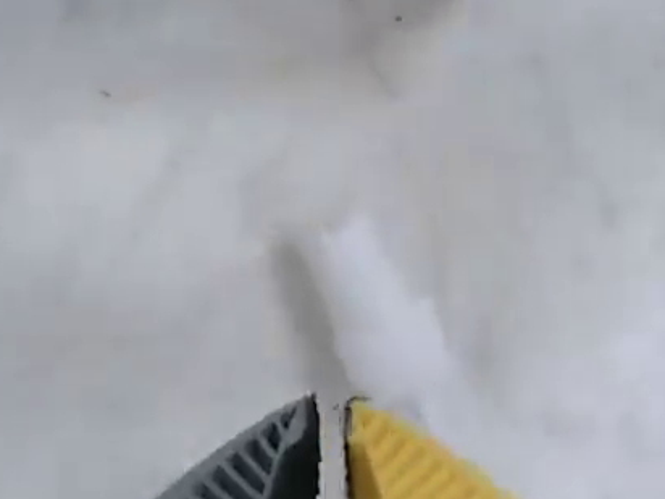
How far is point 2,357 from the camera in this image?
0.164m

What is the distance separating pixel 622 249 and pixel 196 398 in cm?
10.8

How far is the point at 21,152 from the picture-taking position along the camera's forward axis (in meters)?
0.163

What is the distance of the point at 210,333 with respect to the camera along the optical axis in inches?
6.62

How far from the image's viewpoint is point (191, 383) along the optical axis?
169mm

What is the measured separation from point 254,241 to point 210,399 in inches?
1.50

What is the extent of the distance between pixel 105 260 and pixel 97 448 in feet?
0.140

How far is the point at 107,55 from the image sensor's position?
163mm

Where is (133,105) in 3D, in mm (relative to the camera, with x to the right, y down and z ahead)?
(-44, -31, 164)

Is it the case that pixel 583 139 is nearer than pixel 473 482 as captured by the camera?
No

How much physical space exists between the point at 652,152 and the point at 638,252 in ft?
0.080

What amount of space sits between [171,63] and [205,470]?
0.093 metres

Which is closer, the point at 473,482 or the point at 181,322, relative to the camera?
the point at 473,482

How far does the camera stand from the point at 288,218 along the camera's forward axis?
0.168 m

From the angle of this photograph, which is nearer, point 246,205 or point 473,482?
point 473,482

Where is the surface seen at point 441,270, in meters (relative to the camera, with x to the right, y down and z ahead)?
(0.026, 0.005, 0.173)

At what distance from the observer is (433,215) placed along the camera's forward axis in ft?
0.562

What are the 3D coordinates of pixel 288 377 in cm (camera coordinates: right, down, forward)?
(-1.0, 3.0, 17.2)

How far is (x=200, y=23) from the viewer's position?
165 millimetres

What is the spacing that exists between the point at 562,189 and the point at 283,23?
0.248 feet

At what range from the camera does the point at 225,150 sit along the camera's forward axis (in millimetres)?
166
